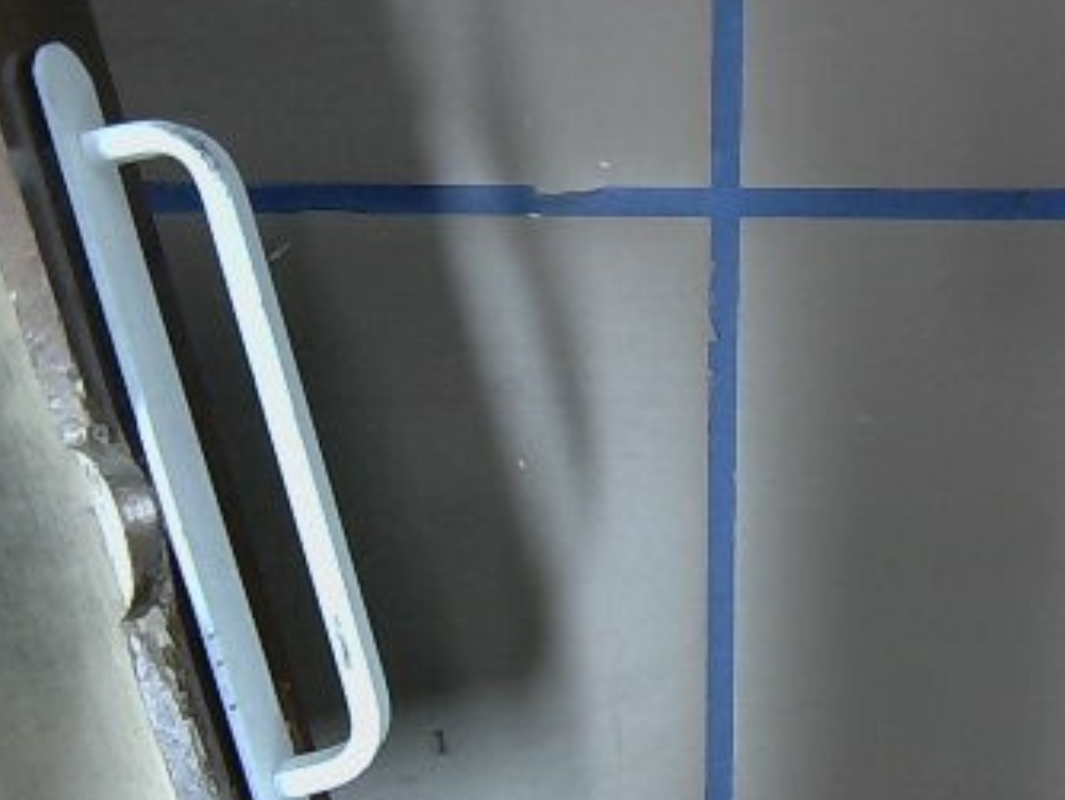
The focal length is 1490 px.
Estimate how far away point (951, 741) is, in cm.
53.9
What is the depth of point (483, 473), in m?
0.515
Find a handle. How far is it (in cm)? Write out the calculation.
Pixel: (90, 148)
Edge pixels: (136, 122), (331, 786)
Span in pixels = √((331 − 136)² + (786 − 122)²) = 692 px
Actual span ≈ 17.4 cm
Depth = focal length × actual span / span in pixels = 1490 × 17.4 / 692 = 37.5 cm
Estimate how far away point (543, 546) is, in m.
0.521
